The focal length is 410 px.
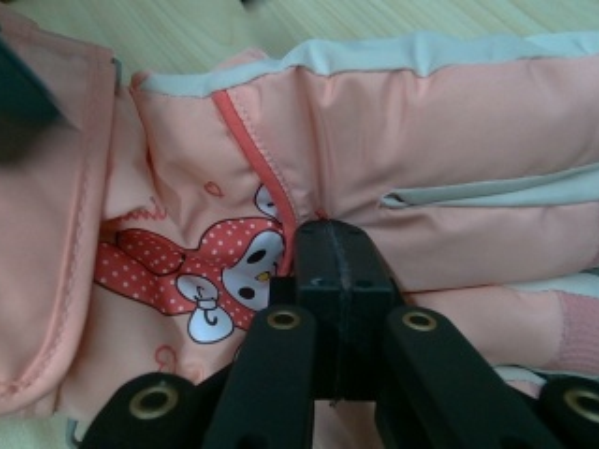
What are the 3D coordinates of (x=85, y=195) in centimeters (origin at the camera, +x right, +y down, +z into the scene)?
(-4.3, -0.6, 8.1)

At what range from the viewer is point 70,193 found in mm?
79

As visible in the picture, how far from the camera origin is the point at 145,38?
0.655 feet

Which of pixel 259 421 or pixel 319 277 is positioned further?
pixel 319 277

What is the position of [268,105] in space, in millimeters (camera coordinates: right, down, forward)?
(-7, -25, 87)

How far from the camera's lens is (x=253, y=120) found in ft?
0.288

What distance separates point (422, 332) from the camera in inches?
2.48

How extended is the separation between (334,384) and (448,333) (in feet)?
0.081

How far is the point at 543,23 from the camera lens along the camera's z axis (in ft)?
0.656

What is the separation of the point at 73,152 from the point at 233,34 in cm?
14.4

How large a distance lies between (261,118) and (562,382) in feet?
0.229

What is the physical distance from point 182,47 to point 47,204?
145 mm

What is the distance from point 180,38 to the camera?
0.199 metres

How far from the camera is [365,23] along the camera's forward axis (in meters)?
0.202

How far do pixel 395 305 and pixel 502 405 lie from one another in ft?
0.080

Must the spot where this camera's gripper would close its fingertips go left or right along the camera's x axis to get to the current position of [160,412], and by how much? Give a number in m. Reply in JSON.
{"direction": "left", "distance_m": 0.022}

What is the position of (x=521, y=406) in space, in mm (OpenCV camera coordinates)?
(26, 21, 48)

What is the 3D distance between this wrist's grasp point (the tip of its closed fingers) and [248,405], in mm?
67

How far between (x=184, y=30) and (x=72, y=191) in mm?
152

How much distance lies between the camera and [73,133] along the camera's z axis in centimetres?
8.0

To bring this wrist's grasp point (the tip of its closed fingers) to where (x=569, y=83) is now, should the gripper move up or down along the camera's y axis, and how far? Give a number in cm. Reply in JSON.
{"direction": "up", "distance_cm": 3.5}

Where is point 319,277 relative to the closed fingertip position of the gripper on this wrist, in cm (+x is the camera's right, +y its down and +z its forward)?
(-0.2, 0.3, -4.2)

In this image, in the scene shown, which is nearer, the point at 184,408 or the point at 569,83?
the point at 184,408

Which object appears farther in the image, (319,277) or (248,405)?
(319,277)

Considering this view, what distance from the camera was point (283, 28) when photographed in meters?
0.200
